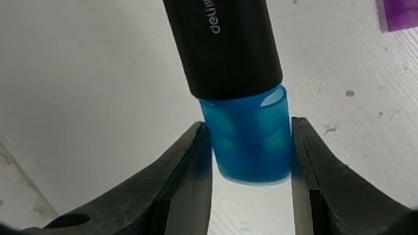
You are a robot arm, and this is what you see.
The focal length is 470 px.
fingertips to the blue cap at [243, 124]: 1.7 centimeters.
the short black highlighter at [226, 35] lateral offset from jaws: Left 0.6 centimeters.
